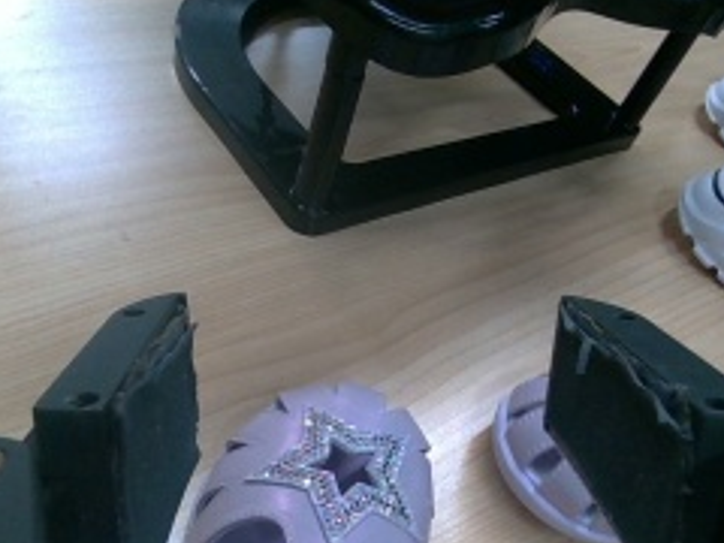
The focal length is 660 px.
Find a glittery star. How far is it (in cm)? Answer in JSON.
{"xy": [342, 463], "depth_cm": 18.0}
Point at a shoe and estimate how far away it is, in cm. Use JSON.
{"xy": [306, 538], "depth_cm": 15.9}
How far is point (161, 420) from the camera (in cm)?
9.0
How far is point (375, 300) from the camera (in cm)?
28.8
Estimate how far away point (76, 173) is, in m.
0.29
